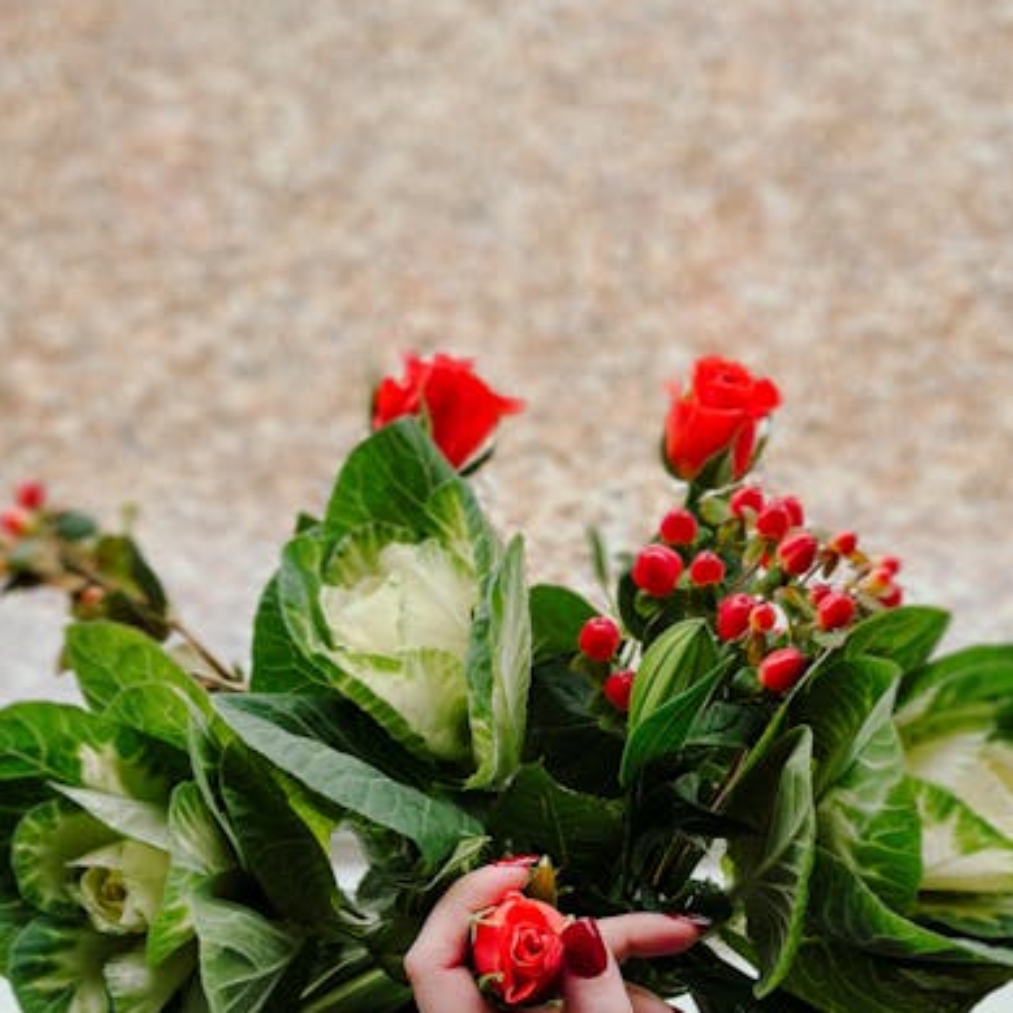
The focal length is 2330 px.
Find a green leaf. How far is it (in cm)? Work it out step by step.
Pixel: (774, 850)
Edge pixels: (766, 993), (782, 735)
Size in pixels = √((782 - 766)² + (993 - 735)²) = 258 px
Real size ≈ 8.1 cm
Distance from the camera = focal length × real size / size in pixels = 2330 × 8.1 / 258 = 73.2 cm
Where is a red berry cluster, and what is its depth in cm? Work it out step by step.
Pixel: (761, 579)
Edge pixels: (636, 555), (897, 602)
Size in pixels = √((897 - 636)² + (602 - 555)²) = 265 px
Real size ≈ 8.9 cm
Distance from the camera = focal length × real size / size in pixels = 2330 × 8.9 / 265 = 78.3 cm
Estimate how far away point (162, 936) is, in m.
0.744
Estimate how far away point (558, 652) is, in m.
0.811
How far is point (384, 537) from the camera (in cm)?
77.6
